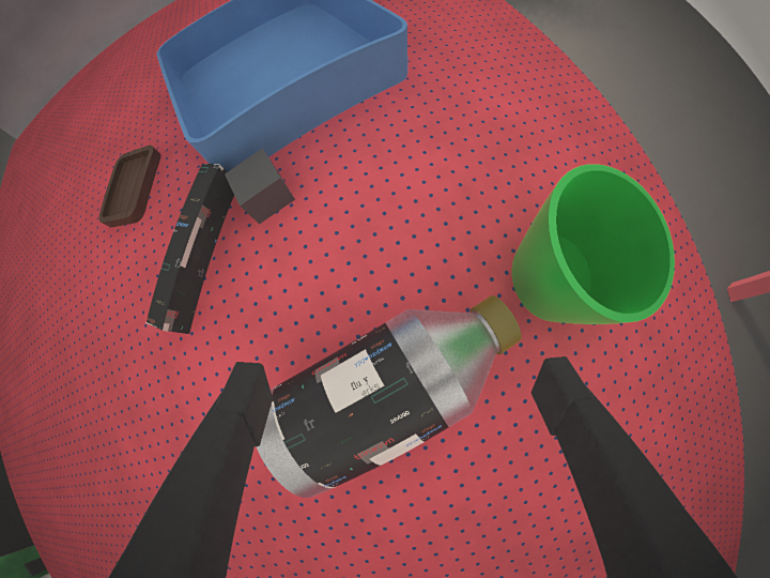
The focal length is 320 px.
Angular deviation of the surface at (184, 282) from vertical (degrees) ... 0 degrees
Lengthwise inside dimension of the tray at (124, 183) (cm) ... 6.7 centimetres
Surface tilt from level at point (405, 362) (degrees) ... 18 degrees
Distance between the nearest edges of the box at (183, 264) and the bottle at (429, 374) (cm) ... 8.4 centimetres
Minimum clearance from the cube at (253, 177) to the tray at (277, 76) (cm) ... 1.8 centimetres
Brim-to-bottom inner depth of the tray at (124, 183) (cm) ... 0.8 centimetres
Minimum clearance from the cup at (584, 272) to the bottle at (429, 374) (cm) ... 2.0 centimetres
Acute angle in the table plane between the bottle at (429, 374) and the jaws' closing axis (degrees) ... 30 degrees
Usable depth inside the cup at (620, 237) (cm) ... 7.5 centimetres
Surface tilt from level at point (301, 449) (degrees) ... 3 degrees
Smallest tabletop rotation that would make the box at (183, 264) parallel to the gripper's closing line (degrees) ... 76 degrees
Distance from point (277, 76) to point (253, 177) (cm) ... 14.1 centimetres
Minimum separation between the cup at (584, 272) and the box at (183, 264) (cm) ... 20.8 centimetres
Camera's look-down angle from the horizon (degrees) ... 78 degrees
